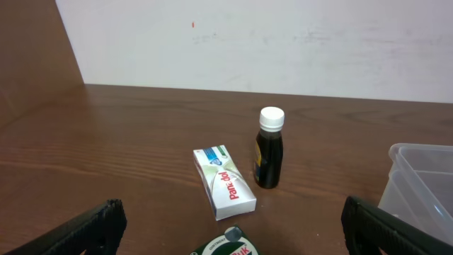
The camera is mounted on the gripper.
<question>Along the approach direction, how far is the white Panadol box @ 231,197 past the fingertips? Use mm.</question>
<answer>138 millimetres</answer>
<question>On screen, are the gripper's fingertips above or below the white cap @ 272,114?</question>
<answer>below</answer>
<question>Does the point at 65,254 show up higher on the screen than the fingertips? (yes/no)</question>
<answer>no</answer>
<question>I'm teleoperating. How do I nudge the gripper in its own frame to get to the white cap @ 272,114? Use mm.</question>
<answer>53 millimetres to the right; 35 millimetres down; 185 millimetres forward</answer>
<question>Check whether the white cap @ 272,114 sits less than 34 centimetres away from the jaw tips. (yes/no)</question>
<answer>yes</answer>
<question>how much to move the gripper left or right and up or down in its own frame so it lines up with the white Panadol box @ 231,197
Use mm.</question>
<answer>4 millimetres to the right; 123 millimetres down</answer>
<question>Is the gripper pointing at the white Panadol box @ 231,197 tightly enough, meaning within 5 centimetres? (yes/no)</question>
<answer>no</answer>
